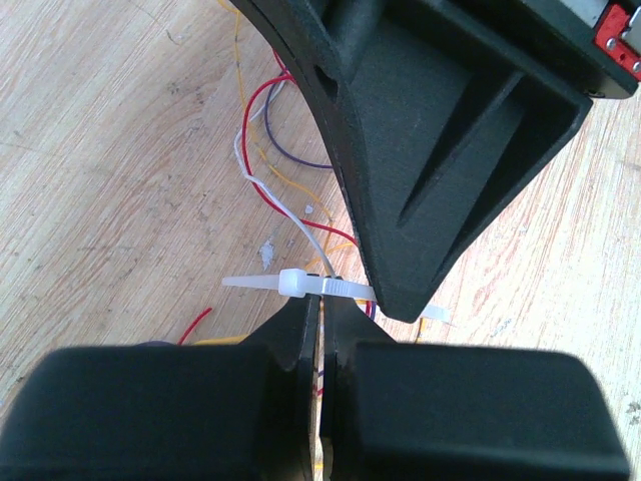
Which of the two, the point at 176,412 or the point at 100,103, is further from the camera? Answer in a sentence. Comparing how far the point at 176,412 and the point at 100,103 are from the camera, the farther is the point at 100,103.
Which of the two, the point at 485,176 or the point at 245,250, is further from the camera? Answer in a sentence. Comparing how far the point at 485,176 and the point at 245,250 are from the camera, the farther is the point at 245,250.
Which of the two, the point at 191,47 or the point at 341,165, is further from the camera? Answer in a sentence. Comparing how far the point at 191,47 and the point at 341,165 are from the camera, the farther is the point at 191,47.
The point at 47,49 — depth? Measure in cm. No need to be exact. Answer in a sentence. In camera coordinates, the point at 47,49 has a depth of 27 cm.
If you measured straight from the point at 47,49 to the point at 485,176 with a ruler, what would you get? Measure in cm. No need to be exact. Answer in a sentence. The straight-line distance between the point at 47,49 and the point at 485,176 is 30 cm.
How much is the distance from the point at 176,412 to the point at 245,250? Measure in cm. No need to be exact. Answer in a sentence. The real-world distance between the point at 176,412 and the point at 245,250 is approximately 19 cm.
